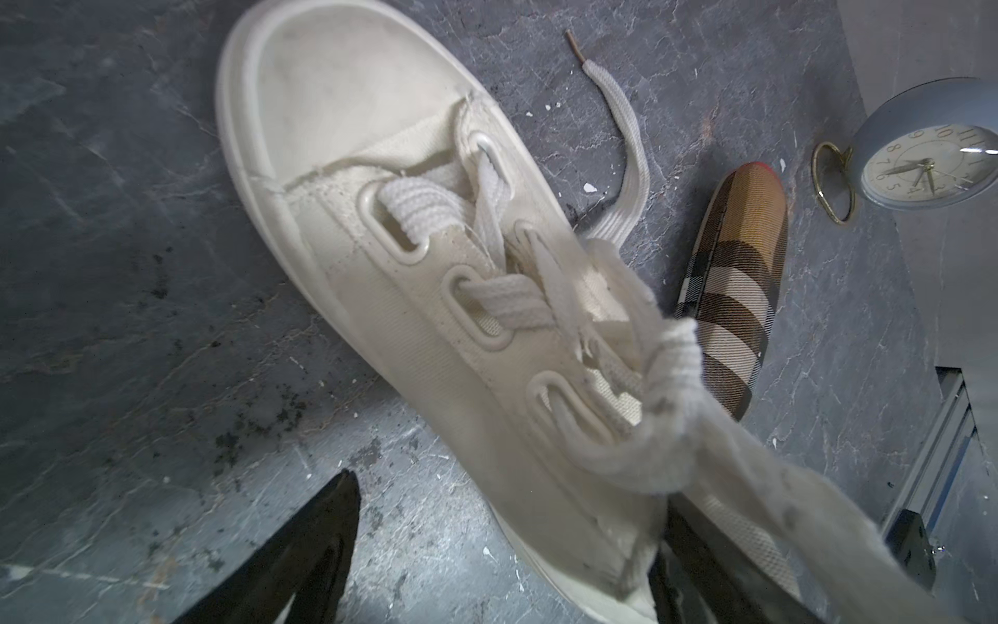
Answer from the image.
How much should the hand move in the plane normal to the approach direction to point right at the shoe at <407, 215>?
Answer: left: 28 millimeters, then up: 61 millimeters
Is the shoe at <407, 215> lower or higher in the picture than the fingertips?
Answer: higher
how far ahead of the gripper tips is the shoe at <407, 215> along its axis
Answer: 43 millimeters
